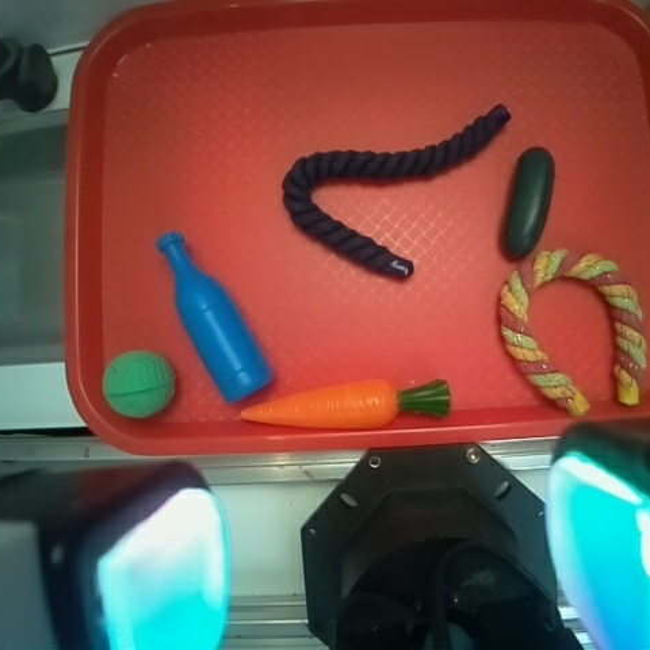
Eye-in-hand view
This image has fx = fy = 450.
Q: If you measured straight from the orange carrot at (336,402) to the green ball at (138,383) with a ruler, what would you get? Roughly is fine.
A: 114 mm
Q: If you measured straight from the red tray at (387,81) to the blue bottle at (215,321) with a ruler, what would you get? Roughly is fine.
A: 181 mm
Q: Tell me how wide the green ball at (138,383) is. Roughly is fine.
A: 40 mm
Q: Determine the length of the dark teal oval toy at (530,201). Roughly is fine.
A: 67 mm
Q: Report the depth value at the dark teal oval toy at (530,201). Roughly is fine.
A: 254 mm
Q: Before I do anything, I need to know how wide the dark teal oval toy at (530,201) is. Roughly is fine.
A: 24 mm
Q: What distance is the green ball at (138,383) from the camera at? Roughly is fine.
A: 250 mm
